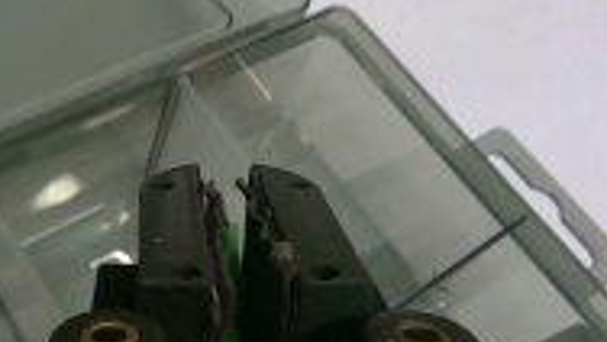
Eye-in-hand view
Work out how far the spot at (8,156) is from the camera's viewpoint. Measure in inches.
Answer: Depth: 5.2 in.
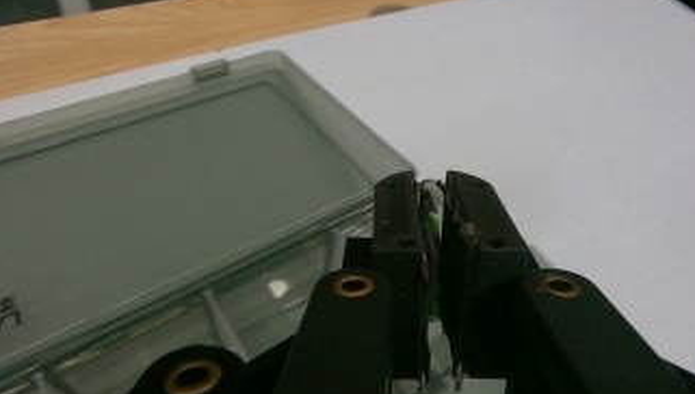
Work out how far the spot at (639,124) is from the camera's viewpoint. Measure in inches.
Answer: Depth: 11.5 in.
